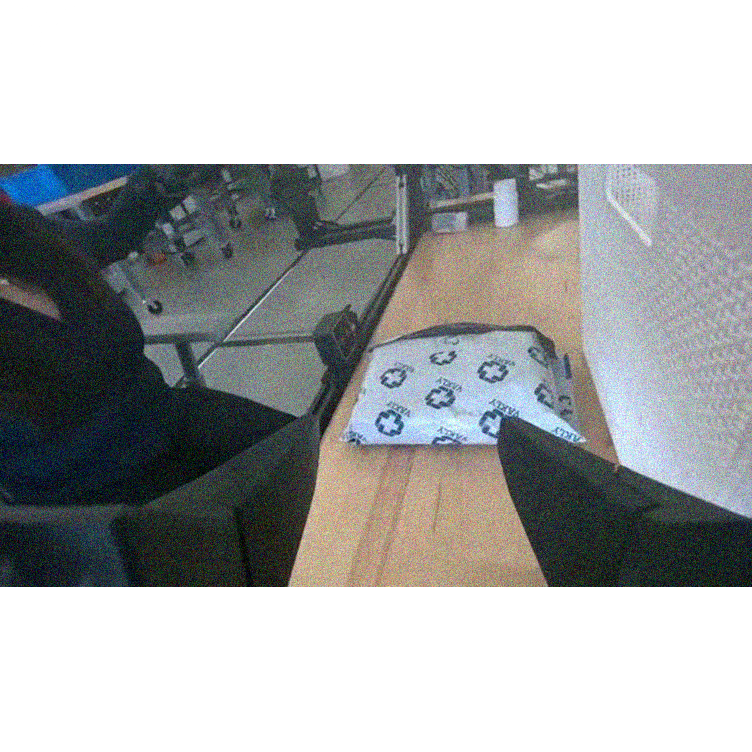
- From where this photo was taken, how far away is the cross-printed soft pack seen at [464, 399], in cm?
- 29.9 cm.
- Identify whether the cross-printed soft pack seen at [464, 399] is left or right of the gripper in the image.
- Right.
